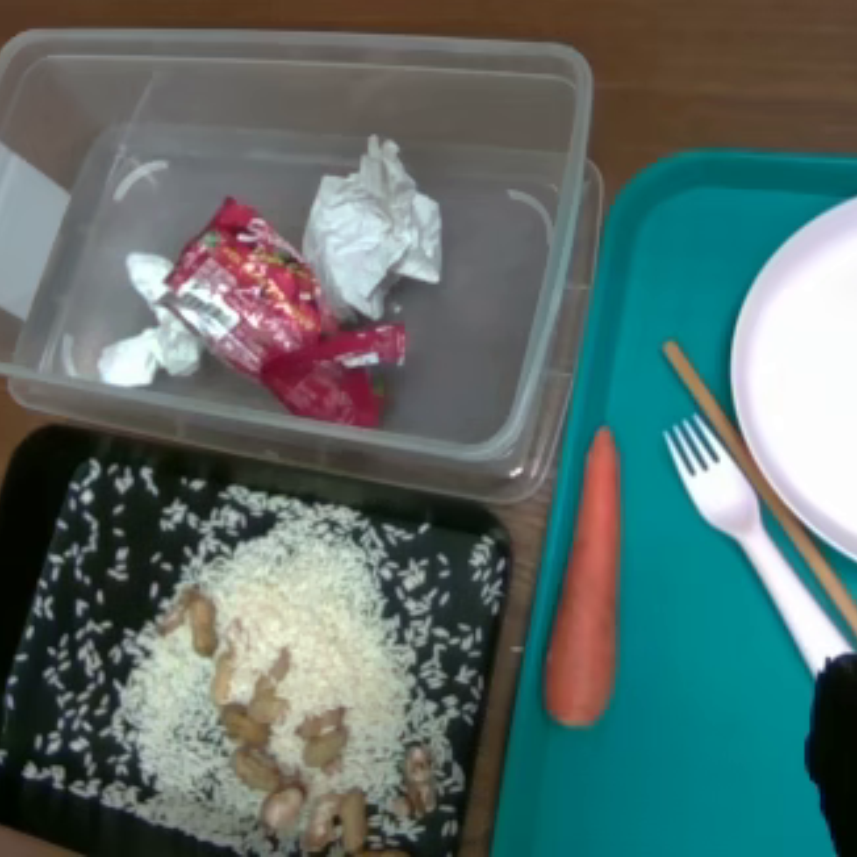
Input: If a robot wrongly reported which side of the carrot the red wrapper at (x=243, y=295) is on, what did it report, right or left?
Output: right
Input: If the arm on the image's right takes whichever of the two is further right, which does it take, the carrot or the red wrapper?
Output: the carrot
